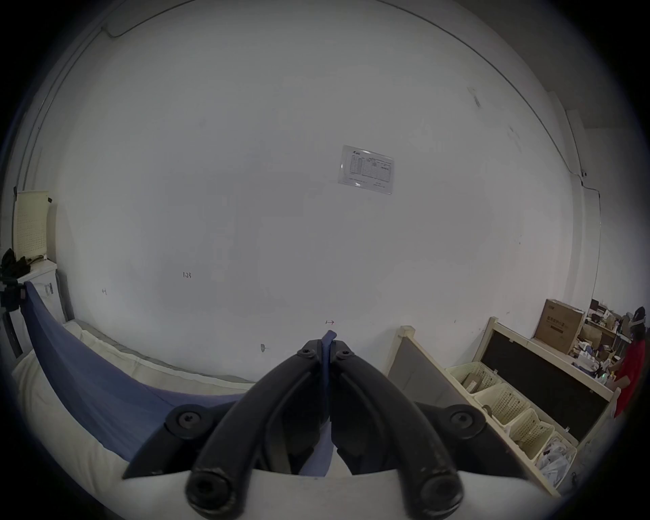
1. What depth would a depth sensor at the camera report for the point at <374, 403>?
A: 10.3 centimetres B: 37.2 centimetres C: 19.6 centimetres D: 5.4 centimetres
D: 5.4 centimetres
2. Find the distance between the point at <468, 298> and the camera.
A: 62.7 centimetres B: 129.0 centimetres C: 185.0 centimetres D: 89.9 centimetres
D: 89.9 centimetres
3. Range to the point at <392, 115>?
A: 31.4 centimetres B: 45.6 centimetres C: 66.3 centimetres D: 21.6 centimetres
C: 66.3 centimetres
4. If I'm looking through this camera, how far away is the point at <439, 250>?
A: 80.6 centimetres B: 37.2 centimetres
A: 80.6 centimetres
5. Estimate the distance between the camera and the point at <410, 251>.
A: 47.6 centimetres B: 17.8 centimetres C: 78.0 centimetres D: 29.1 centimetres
C: 78.0 centimetres
